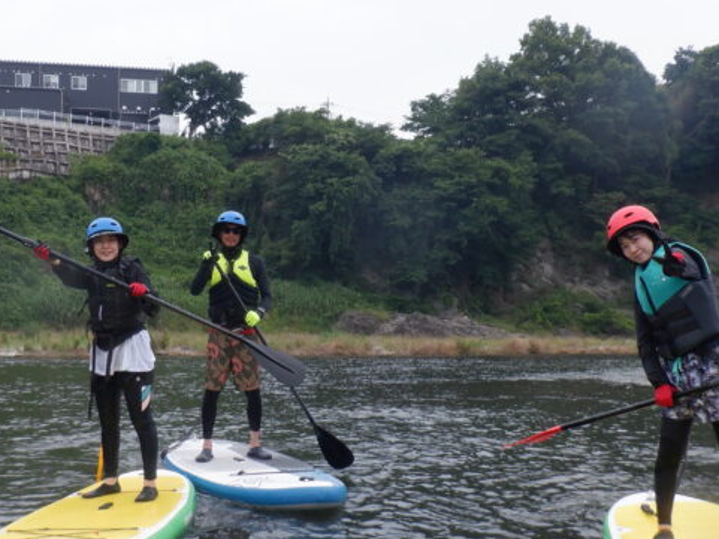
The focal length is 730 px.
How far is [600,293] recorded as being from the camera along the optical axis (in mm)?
53312

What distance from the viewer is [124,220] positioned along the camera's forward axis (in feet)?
150

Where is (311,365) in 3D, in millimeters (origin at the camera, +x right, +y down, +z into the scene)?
(-1646, 3245, 24550)

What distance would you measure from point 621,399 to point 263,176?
112 feet

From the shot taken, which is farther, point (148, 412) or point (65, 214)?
point (65, 214)

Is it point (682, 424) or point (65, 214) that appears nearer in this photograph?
point (682, 424)

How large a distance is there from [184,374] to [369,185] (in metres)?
26.6

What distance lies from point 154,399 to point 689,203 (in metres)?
52.6

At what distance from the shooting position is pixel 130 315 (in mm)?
6735

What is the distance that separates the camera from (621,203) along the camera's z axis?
54411 millimetres

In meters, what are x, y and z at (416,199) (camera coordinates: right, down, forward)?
(3.55, -4.46, 46.56)

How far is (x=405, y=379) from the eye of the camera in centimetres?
2045

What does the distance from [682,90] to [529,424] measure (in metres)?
56.5

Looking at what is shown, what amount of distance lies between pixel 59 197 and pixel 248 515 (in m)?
41.6

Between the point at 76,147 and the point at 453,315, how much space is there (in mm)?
28697

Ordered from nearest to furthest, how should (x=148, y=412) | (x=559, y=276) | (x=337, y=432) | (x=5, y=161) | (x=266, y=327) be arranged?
(x=148, y=412) < (x=337, y=432) < (x=266, y=327) < (x=5, y=161) < (x=559, y=276)

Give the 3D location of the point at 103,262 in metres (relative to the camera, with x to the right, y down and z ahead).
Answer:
(-2.47, -0.07, 6.87)

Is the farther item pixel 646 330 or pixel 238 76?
pixel 238 76

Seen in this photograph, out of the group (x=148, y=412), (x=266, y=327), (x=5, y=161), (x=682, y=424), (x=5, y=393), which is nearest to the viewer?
(x=682, y=424)

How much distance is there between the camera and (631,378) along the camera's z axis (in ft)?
73.0

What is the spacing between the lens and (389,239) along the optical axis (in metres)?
47.2

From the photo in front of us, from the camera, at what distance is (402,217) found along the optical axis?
1818 inches

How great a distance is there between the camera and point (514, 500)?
26.3ft
